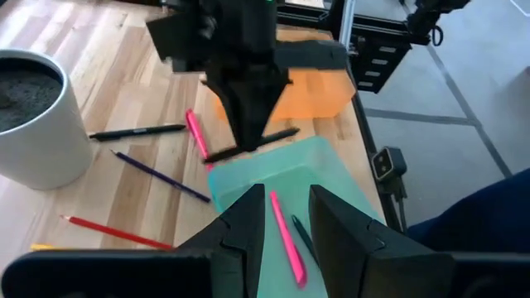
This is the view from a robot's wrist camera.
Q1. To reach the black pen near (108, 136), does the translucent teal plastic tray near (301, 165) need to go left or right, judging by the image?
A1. Left.

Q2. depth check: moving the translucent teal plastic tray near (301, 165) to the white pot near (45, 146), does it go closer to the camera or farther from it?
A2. Closer.

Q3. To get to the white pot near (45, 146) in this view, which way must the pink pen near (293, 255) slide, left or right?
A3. Left.

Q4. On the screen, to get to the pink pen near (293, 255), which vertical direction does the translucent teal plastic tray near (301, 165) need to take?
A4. Down.

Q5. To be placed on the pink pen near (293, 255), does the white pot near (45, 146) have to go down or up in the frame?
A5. Down.

